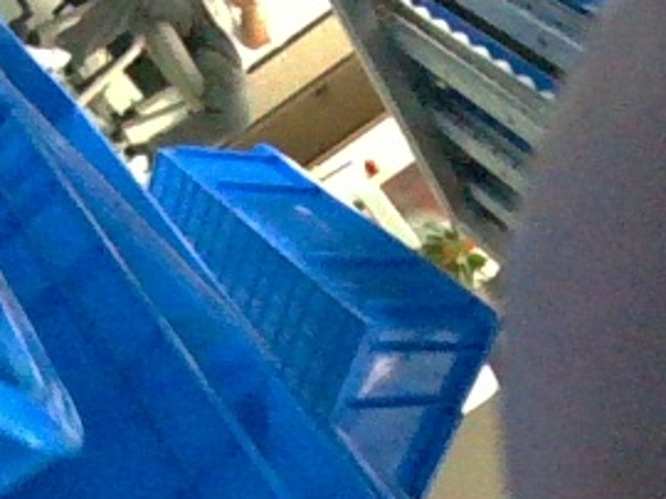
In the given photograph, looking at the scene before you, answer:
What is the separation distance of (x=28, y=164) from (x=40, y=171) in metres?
0.021

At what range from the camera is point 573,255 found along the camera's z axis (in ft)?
0.283

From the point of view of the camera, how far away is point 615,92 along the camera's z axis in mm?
92

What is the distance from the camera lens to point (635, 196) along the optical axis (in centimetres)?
8.4

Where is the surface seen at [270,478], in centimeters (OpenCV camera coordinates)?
(-2.4, 8.6, 37.2)

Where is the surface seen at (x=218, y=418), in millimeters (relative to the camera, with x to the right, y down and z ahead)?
(-41, 61, 355)

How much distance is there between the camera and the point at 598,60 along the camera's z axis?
98 mm

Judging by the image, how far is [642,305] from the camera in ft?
0.254

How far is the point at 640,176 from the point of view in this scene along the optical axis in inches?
3.35

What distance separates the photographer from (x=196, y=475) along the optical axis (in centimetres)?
35.0

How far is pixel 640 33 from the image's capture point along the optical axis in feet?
0.307

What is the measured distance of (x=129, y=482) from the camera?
0.363 meters

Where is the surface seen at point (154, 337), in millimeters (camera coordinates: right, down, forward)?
(-69, 34, 387)
